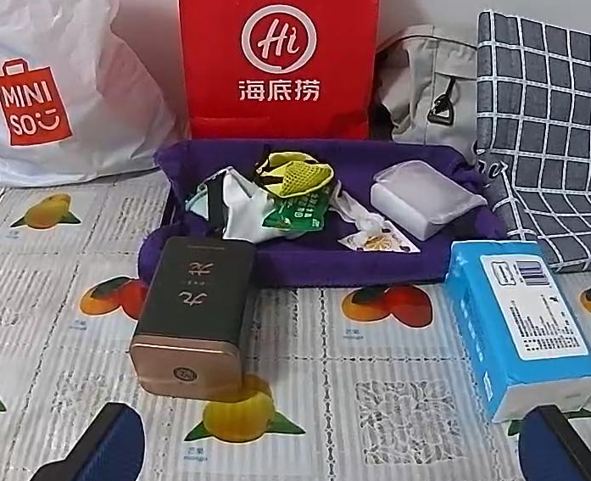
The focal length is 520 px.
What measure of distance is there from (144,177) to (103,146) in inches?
2.80

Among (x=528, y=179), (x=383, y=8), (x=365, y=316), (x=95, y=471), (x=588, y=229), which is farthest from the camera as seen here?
(x=383, y=8)

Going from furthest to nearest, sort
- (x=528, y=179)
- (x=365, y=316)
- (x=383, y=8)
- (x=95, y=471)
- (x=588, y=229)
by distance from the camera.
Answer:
1. (x=383, y=8)
2. (x=528, y=179)
3. (x=588, y=229)
4. (x=365, y=316)
5. (x=95, y=471)

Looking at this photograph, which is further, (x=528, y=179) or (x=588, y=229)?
(x=528, y=179)

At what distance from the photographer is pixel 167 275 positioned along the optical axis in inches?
16.05

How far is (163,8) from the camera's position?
0.65m

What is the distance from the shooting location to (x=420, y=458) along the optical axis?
34.9 cm

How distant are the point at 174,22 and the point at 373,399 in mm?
551

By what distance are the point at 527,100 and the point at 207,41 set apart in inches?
14.98

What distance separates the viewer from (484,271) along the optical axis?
16.63 inches

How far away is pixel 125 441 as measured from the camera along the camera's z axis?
102 mm

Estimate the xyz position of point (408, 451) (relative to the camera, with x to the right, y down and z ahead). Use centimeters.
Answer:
(8.2, 15.5, 35.5)

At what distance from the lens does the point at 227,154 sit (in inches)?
24.26

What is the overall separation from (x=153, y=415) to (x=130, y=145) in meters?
0.34

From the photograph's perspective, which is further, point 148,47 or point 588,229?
point 148,47

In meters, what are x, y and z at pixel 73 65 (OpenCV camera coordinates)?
(-0.232, -0.182, 0.486)

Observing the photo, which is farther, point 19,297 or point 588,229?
point 588,229

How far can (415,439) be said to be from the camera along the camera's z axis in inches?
14.27

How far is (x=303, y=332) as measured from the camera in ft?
1.46

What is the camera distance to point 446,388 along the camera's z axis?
0.40 metres

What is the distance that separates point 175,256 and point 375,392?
0.20 meters

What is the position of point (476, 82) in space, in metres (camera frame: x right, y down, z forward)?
(0.209, -0.187, 0.565)

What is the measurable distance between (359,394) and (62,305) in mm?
287
